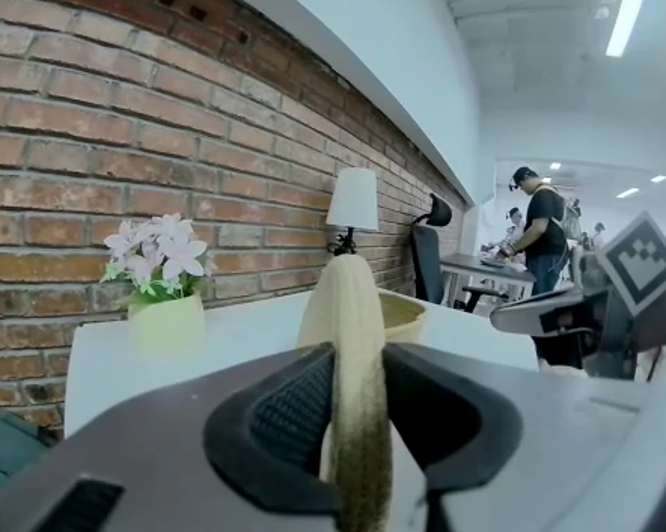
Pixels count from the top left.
> which is nearer, point (463,228) or the lid at (353,344)
Tell me briefly.
The closer one is the lid at (353,344).
> How far into the scene is the box at (404,315), counting from the camera? Round it. Tell me briefly.
Looks like 44 cm.
> How far does point (312,136) lie from the point of view of this shot? Round it. Tell me briefly.
The depth is 61 cm.
